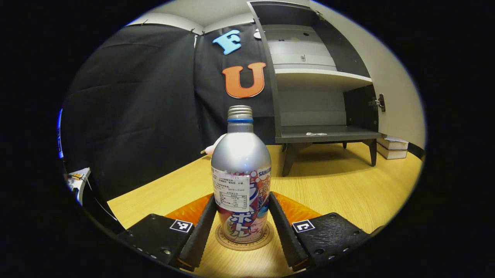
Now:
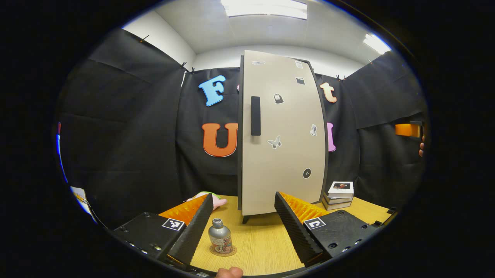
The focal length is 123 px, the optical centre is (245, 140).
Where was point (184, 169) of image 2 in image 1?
[207, 121]
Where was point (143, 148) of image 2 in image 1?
[157, 102]
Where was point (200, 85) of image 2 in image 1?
[214, 41]
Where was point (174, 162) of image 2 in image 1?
[195, 114]
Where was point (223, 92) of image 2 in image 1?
[240, 40]
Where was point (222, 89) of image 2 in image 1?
[238, 39]
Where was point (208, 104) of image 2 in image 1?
[225, 52]
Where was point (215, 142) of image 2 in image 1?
[239, 83]
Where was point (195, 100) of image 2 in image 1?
[211, 52]
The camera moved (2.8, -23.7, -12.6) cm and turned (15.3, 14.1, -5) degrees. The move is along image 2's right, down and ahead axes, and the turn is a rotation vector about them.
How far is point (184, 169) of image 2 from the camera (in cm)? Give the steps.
In image 1: (207, 121)
Lens distortion: too large to triangulate
Estimated depth ≈ 89.1 cm
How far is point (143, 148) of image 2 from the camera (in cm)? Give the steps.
In image 1: (157, 102)
Lens distortion: too large to triangulate
Estimated depth ≈ 62.4 cm
